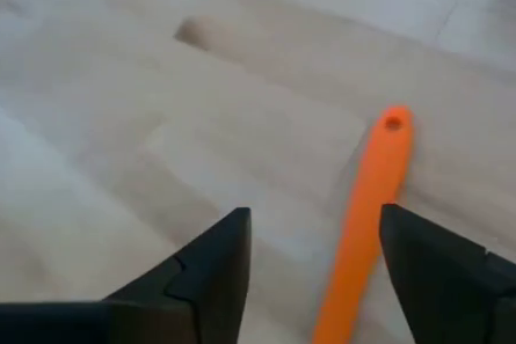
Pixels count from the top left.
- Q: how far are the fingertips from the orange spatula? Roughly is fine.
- Right now, the orange spatula is 0.06m from the gripper tips.
